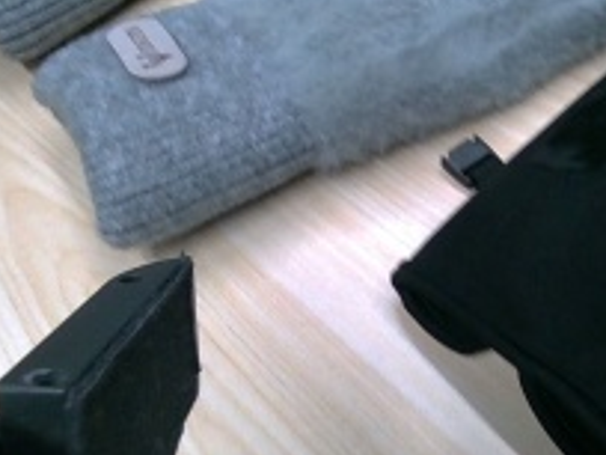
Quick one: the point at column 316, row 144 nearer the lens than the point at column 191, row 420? no
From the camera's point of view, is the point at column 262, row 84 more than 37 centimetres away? no
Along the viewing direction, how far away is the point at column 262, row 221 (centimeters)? around 18.9 centimetres
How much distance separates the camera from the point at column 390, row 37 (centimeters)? around 18.7 centimetres
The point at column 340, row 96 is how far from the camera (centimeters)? around 18.1 centimetres
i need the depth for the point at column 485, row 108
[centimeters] around 19.4 centimetres
